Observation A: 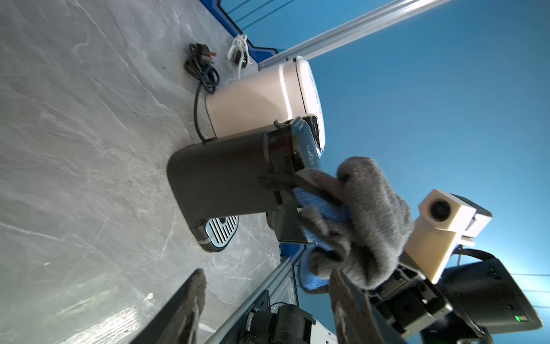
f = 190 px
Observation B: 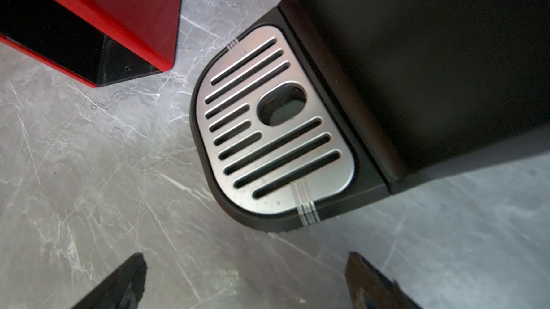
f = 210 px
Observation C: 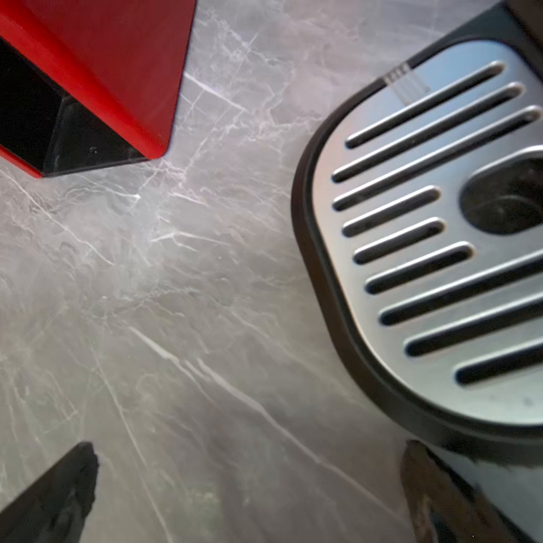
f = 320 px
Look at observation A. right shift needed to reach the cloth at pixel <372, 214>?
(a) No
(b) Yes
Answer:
b
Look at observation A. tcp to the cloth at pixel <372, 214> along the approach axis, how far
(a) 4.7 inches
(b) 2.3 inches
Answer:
b
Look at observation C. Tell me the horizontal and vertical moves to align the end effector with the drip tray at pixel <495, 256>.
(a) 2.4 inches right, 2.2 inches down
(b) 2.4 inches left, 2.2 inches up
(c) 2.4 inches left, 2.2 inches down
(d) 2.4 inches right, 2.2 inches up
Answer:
d
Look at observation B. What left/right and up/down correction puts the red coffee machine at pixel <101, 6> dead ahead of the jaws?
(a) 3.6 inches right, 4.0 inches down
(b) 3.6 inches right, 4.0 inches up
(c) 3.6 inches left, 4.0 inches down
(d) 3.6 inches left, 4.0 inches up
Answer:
d
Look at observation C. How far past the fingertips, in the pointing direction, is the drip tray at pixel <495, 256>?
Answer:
0.4 inches
